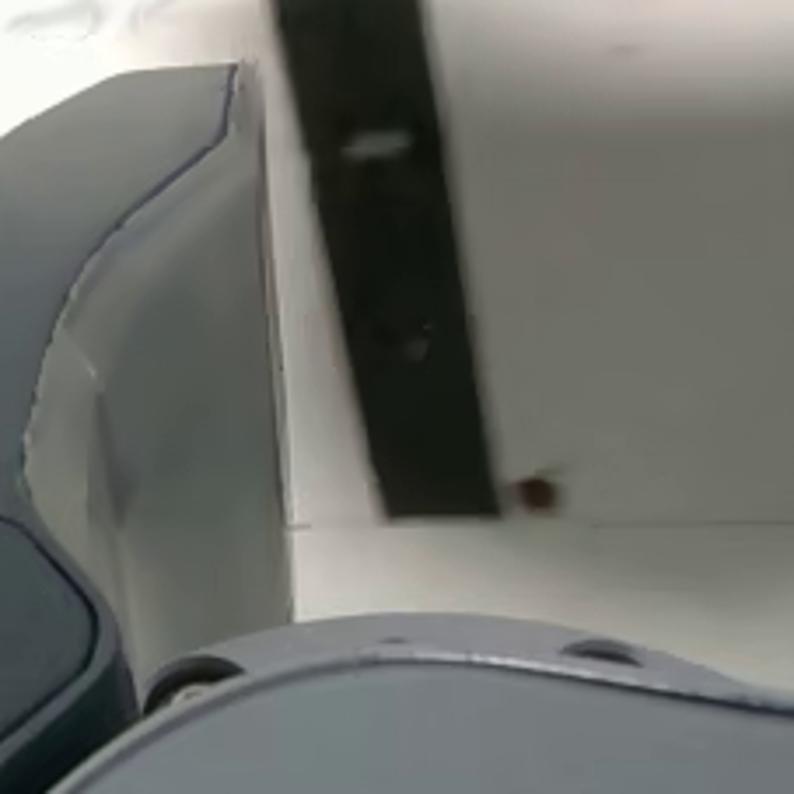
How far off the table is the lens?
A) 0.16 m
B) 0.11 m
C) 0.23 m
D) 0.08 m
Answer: A
